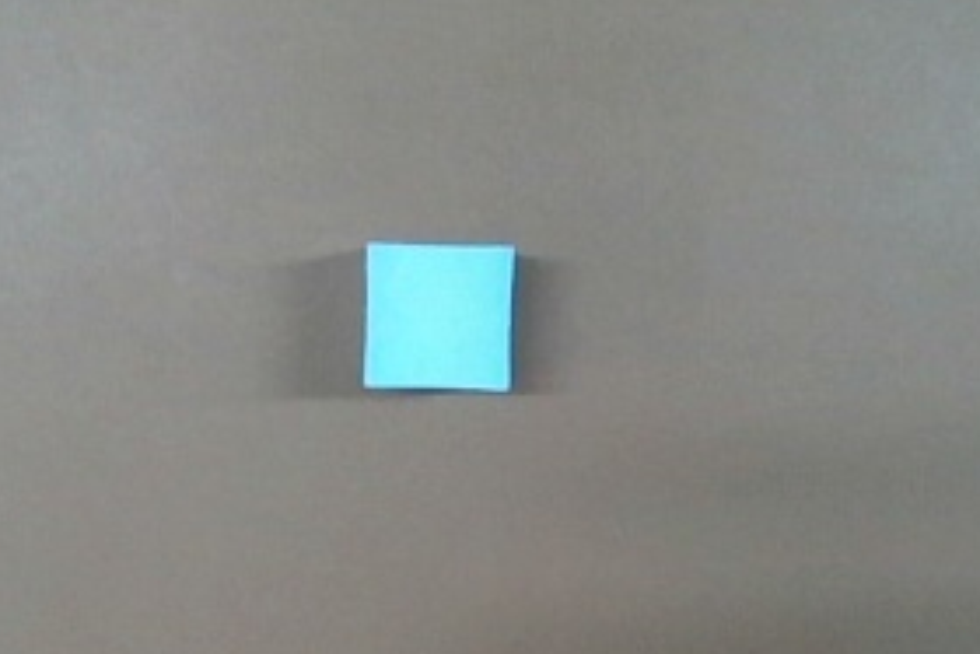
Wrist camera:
**Question:** How much jaw opening does the sky-blue block at (435, 299) require? Roughly is fine.
**Answer:** Around 0.06 m.

**Question:** What distance is the sky-blue block at (435, 299) from the camera at? Roughly is fine.
**Answer:** Around 0.56 m.

